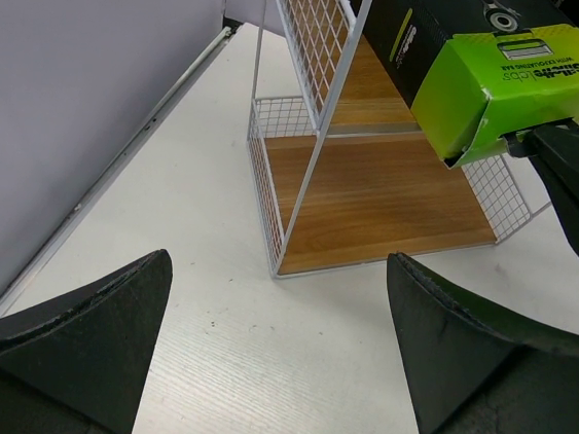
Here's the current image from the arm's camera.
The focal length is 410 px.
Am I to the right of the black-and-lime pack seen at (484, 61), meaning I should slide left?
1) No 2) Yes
1
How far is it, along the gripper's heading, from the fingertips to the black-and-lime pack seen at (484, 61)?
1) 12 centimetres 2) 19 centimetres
1
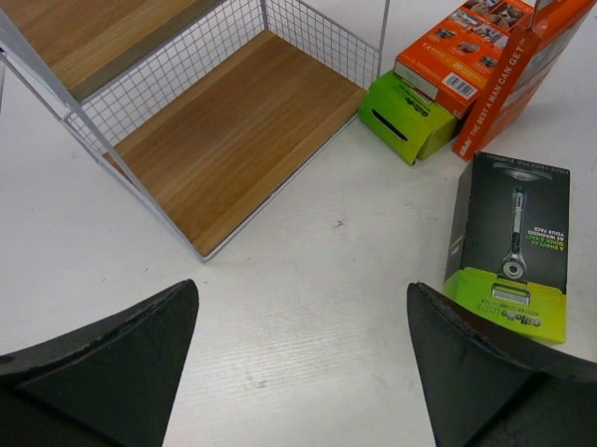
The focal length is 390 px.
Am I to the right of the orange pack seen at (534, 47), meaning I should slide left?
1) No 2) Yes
1
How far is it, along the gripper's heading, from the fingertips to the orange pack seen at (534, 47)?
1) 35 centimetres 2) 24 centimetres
2
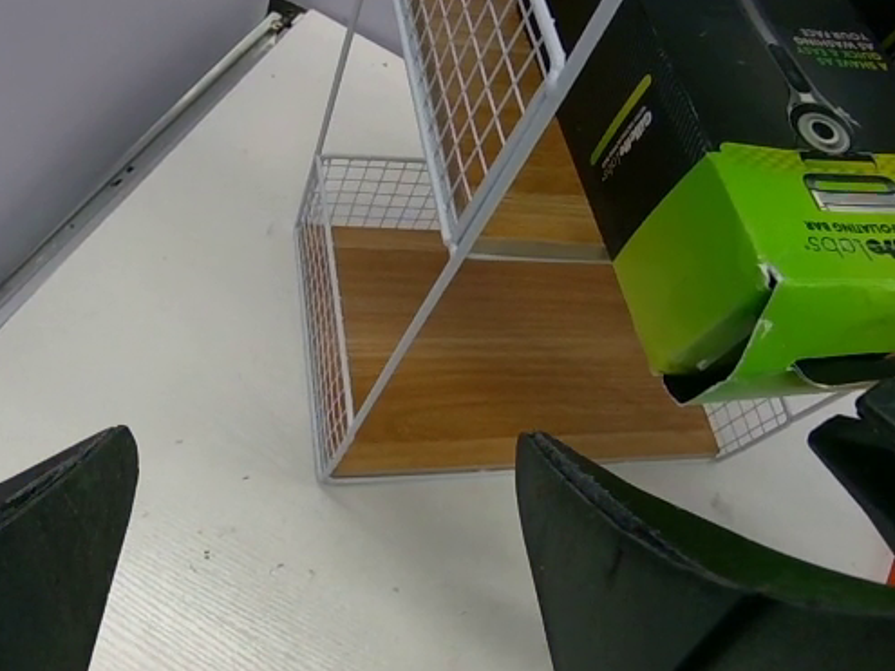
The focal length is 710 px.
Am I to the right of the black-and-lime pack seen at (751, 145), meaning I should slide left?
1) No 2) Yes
1
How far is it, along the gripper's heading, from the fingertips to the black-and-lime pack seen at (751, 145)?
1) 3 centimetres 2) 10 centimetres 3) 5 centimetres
2
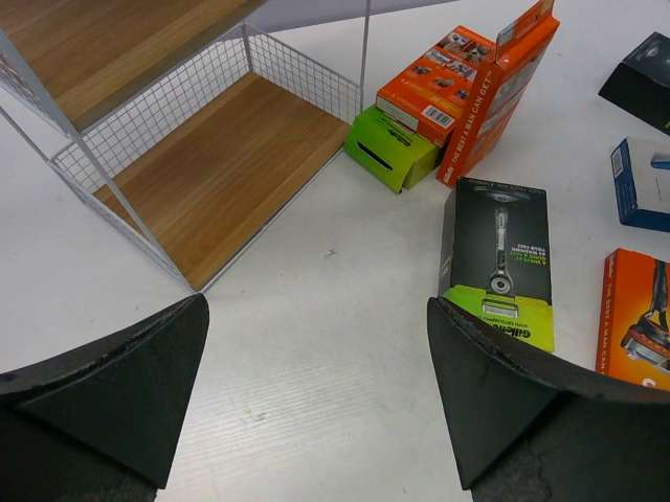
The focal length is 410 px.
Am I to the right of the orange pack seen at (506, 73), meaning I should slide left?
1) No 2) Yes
1
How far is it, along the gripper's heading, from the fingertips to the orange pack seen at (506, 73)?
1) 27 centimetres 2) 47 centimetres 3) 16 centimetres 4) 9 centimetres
1
